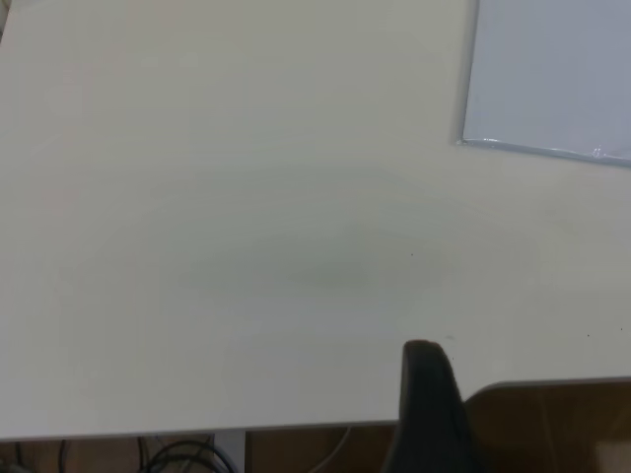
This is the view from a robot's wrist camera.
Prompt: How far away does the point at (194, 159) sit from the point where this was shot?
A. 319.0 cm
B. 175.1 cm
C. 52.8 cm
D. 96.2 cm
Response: C. 52.8 cm

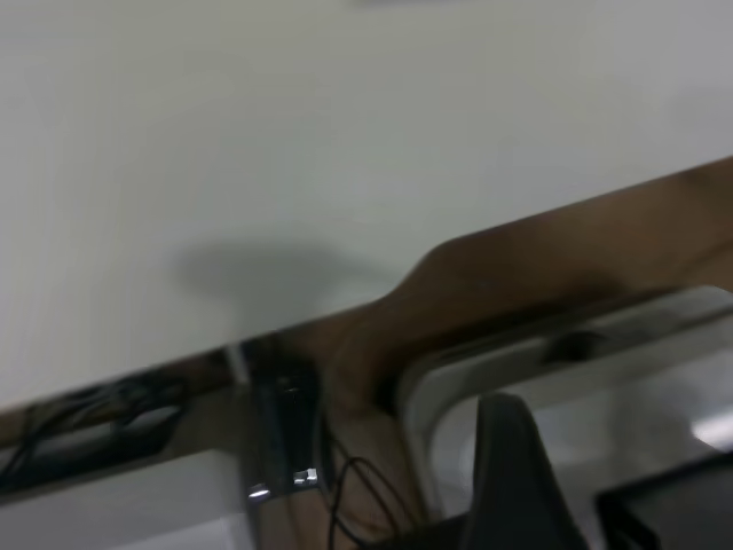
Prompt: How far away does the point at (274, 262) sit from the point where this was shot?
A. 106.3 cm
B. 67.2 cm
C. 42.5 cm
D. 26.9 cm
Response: C. 42.5 cm

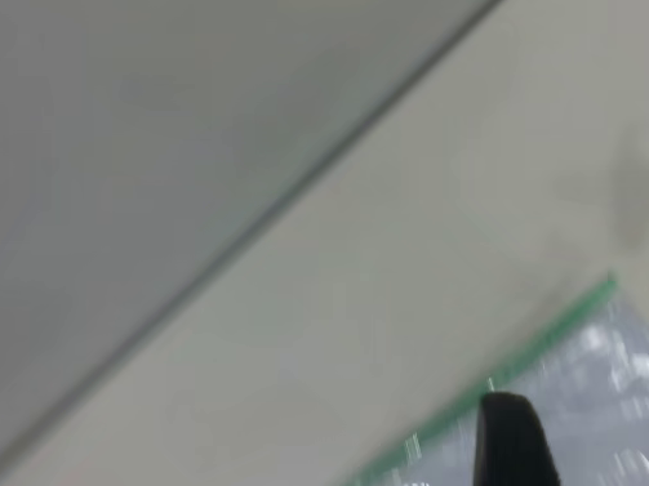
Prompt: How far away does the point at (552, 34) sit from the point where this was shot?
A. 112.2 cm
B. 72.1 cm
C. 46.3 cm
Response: B. 72.1 cm

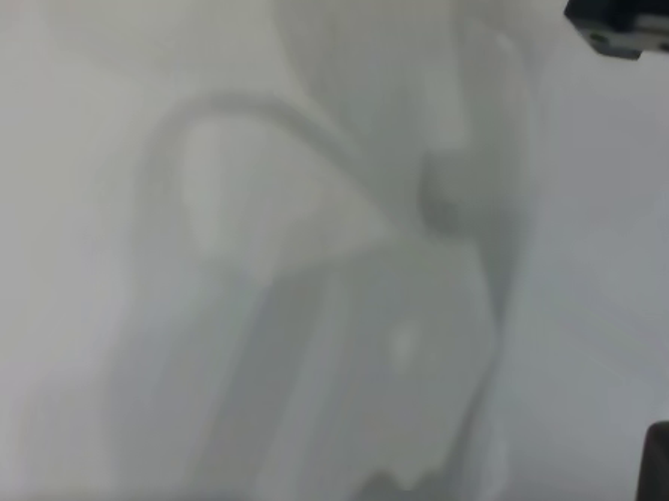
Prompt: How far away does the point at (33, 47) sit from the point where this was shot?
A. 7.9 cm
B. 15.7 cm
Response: B. 15.7 cm

